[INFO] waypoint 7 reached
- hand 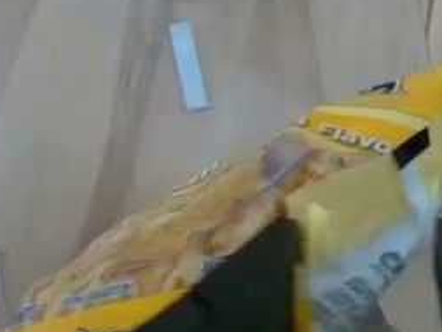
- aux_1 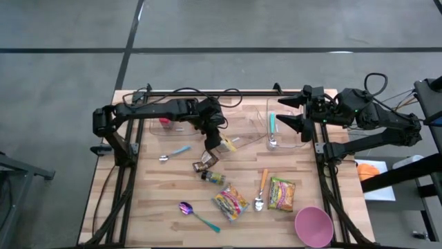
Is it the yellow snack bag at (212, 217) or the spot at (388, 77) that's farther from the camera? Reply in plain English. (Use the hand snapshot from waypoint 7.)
The spot at (388, 77) is the farther one.
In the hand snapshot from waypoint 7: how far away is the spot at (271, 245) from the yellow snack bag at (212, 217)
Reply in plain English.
The distance is about 40 mm.
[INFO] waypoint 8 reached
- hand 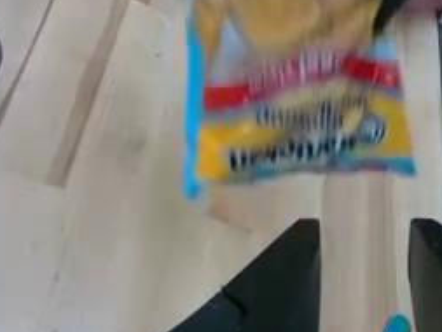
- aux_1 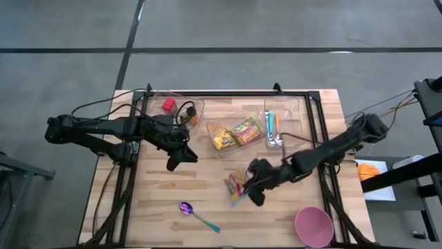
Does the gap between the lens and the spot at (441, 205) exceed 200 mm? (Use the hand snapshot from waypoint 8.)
yes
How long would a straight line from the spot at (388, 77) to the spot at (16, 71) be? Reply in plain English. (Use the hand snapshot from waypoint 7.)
Around 164 mm.
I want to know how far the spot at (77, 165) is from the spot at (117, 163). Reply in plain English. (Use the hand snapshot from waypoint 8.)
Straight line: 24 mm.
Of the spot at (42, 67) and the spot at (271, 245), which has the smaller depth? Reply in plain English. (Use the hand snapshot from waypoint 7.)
Pretty sure it's the spot at (271, 245).
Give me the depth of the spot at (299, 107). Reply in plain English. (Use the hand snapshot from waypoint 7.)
That's 257 mm.
